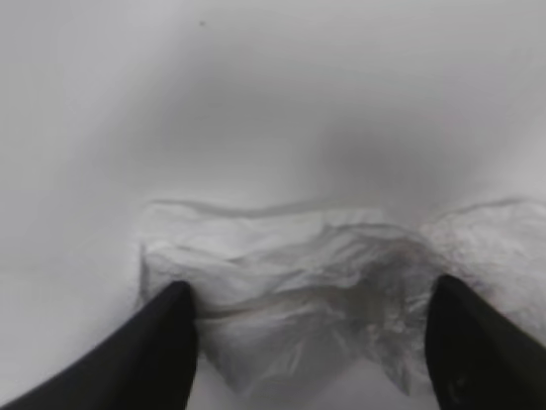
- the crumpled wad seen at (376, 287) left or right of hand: right
